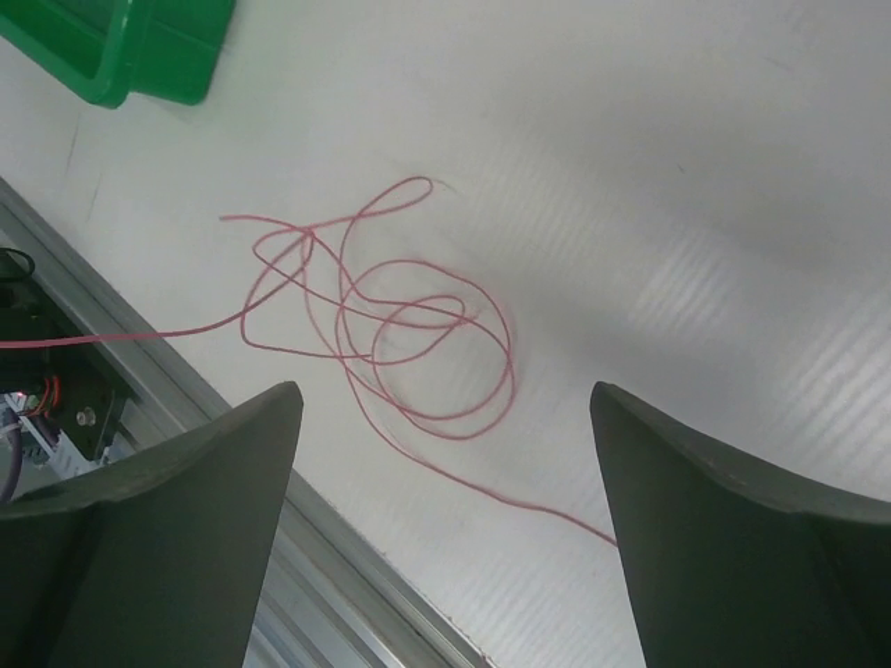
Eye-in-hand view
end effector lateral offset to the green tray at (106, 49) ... Left: 6.5 inches.
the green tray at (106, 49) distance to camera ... 10.2 inches.
